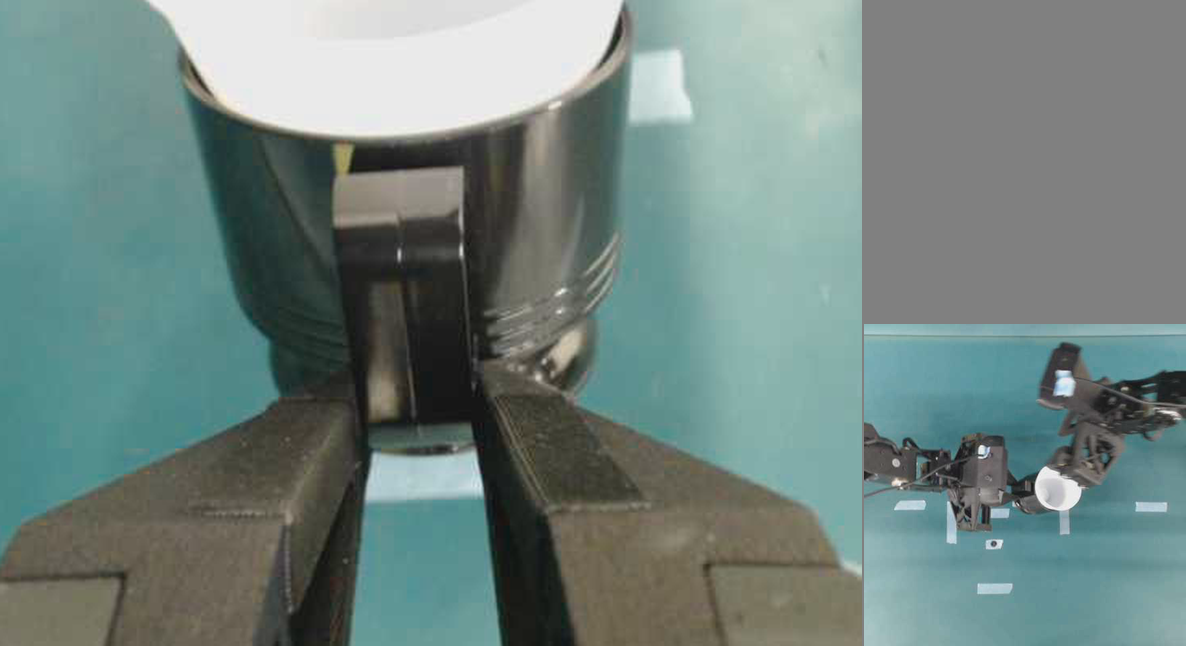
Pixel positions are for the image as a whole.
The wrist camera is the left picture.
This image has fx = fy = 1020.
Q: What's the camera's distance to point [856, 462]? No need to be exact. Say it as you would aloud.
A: twenty-three centimetres
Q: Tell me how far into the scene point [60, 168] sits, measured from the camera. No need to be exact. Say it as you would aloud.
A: twenty-seven centimetres
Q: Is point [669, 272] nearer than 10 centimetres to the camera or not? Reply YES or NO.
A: NO
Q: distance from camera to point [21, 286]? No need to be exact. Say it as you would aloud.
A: twenty-six centimetres
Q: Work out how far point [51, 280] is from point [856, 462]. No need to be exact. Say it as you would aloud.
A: twenty centimetres
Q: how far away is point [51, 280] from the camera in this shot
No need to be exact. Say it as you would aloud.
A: twenty-six centimetres
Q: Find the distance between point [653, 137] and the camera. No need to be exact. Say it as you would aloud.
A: twenty-five centimetres
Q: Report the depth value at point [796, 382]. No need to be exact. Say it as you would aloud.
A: twenty-three centimetres
